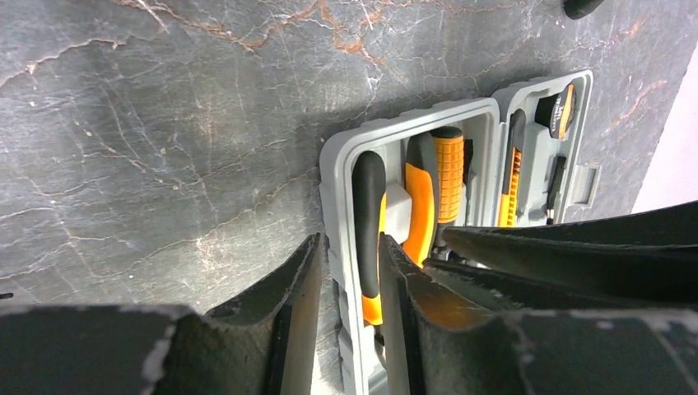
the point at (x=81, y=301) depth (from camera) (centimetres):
12.8
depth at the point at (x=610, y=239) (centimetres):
12.5
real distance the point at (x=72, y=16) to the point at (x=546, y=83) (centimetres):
25.1
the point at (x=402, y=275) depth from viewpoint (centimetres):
9.8
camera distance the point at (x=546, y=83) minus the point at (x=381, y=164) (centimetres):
7.2
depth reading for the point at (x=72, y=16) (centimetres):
10.3
